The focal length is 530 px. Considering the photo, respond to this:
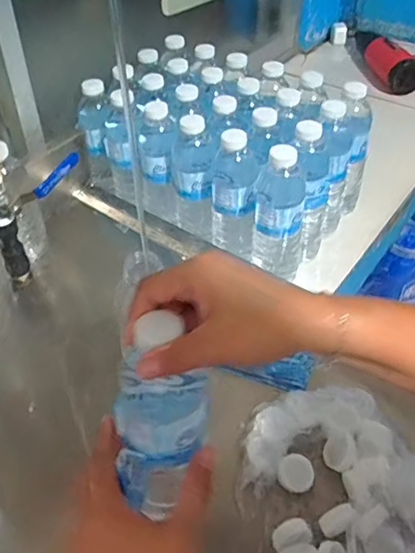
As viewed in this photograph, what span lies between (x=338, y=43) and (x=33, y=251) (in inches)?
37.13

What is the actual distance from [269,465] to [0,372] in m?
0.33

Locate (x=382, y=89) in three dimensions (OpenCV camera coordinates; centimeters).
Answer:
(36.7, -39.7, 110.0)

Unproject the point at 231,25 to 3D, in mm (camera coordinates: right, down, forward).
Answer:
(58, -590, 1190)

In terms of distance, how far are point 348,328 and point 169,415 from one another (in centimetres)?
13.1

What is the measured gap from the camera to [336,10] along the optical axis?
1.26 meters

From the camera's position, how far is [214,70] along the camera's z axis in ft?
2.42

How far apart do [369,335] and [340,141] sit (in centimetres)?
40.4

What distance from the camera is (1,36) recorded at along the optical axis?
2.057 feet

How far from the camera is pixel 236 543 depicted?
49.3 centimetres

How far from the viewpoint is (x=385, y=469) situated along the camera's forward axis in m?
0.50

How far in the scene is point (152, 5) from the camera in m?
0.82

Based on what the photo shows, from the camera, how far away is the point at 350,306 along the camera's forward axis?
1.153 feet

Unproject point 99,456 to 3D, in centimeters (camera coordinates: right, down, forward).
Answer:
(-7.4, 11.9, 38.1)

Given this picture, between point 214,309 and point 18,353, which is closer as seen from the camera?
point 214,309

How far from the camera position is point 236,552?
48.8 cm

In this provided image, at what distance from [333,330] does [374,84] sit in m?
0.93

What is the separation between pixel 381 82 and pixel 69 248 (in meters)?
0.74

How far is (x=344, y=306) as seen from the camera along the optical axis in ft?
1.15
